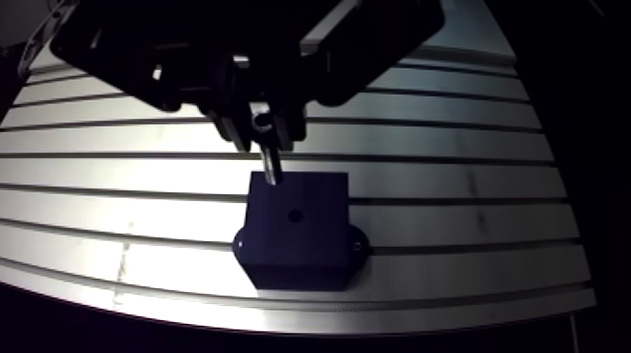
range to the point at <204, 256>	30.4 centimetres.
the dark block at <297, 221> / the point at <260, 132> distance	10.3 centimetres.
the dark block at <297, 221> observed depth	25.4 centimetres.
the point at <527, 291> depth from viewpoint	29.1 centimetres.
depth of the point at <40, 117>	39.8 centimetres.
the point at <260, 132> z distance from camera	16.7 centimetres.
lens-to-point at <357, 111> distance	40.3 centimetres.
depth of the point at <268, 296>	28.7 centimetres.
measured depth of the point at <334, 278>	25.7 centimetres.
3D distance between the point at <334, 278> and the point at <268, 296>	6.8 centimetres.
